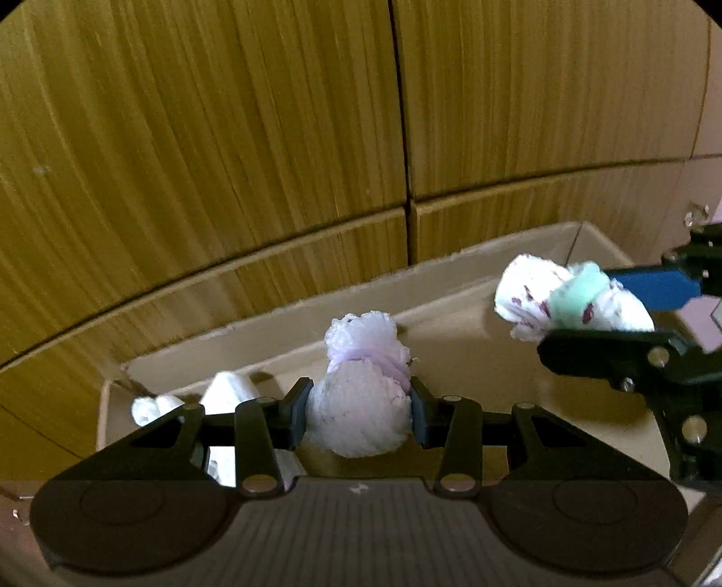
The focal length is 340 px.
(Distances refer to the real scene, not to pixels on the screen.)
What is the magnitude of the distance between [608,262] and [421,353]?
0.14 m

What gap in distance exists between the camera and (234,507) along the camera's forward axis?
5.1 cm

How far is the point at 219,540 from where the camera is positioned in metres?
0.04

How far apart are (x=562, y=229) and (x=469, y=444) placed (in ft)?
0.52

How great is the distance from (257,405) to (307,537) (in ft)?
0.19

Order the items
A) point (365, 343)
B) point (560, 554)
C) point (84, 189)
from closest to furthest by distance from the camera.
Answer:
point (560, 554) → point (84, 189) → point (365, 343)

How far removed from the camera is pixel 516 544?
4.1cm

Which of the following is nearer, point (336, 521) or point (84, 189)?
point (336, 521)

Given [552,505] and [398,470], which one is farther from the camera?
[398,470]

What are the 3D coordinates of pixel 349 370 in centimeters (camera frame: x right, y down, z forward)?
(-0.5, 2.5, 12.6)

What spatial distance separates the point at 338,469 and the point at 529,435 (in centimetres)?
10.4

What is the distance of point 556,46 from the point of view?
0.300ft

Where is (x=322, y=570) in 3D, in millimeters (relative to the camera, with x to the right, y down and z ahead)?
(-6, 40, 39)

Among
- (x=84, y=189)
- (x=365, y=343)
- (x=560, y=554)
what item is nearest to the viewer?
(x=560, y=554)

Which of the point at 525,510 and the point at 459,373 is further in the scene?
the point at 459,373

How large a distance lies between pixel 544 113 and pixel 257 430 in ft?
0.55

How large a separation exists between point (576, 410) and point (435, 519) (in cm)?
15.0

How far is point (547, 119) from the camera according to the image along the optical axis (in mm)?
122

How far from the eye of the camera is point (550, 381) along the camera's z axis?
0.17m

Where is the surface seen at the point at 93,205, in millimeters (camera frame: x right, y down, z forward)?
(-92, -34, 84)

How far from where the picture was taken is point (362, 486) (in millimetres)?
60

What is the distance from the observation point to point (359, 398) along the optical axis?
119mm

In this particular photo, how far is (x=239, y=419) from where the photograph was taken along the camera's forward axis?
3.41 inches
